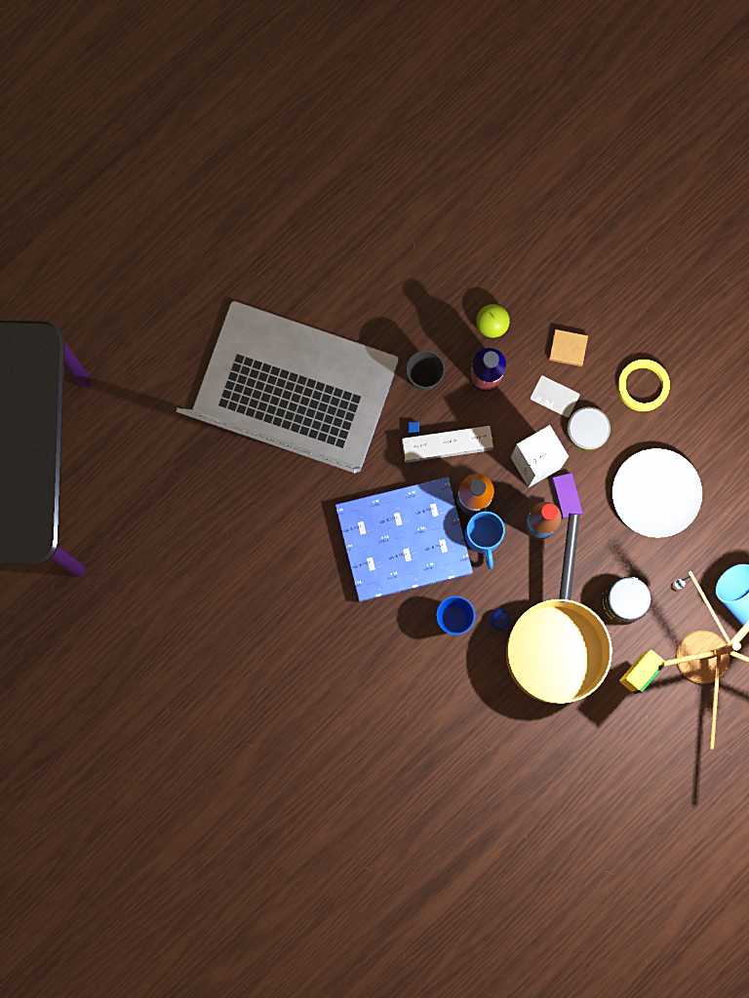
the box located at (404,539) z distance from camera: 4.4 meters.
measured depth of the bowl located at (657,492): 4.4 meters.
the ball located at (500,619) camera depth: 4.4 meters.
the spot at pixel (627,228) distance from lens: 4.5 meters.
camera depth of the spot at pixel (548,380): 4.5 meters.
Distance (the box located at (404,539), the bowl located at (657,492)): 0.5 meters.
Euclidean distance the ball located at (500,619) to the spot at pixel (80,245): 1.1 meters.
